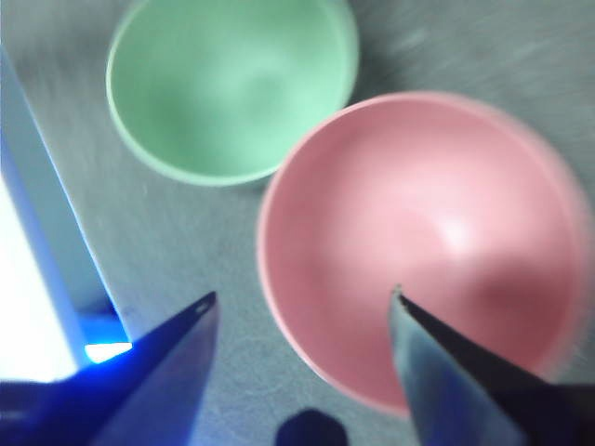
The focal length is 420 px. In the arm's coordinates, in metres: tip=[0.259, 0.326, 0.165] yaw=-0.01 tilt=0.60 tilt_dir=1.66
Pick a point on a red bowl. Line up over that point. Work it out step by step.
Red bowl: at (426, 192)
Where the gripper would land: (315, 308)
Gap right in the image ≈ 0.066 m
Gap up in the image ≈ 0.071 m
Image right, in the arm's axes = (cos(yaw), sin(yaw)) = (cos(-0.01), sin(-0.01)) = (1.000, -0.010)
Image up, in the arm's axes = (-sin(yaw), cos(yaw)) = (0.010, 1.000)
Move = gap right · image right + gap up · image up = 0.066 · (1.000, -0.010) + 0.071 · (0.010, 1.000) = (0.067, 0.070) m
New position = tip + move = (0.259, 0.326) + (0.067, 0.070) = (0.326, 0.396) m
Distance to move = √(0.067² + 0.070²) = 0.097 m
Lined up before moving (within 0.02 m)? 0.097 ≥ 0.02, so no
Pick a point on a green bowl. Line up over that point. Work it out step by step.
Green bowl: at (218, 83)
Where the gripper would land: (315, 308)
Gap right in the image ≈ -0.073 m
Gap up in the image ≈ 0.161 m
Image right, in the arm's axes = (cos(yaw), sin(yaw)) = (cos(-0.01), sin(-0.01)) = (1.000, -0.010)
Image up, in the arm's axes = (-sin(yaw), cos(yaw)) = (0.010, 1.000)
Move = gap right · image right + gap up · image up = -0.073 · (1.000, -0.010) + 0.161 · (0.010, 1.000) = (-0.071, 0.162) m
New position = tip + move = (0.259, 0.326) + (-0.071, 0.162) = (0.188, 0.488) m
Distance to move = √((-0.071)² + 0.162²) = 0.177 m
Lined up before moving (within 0.02 m)? 0.177 ≥ 0.02, so no
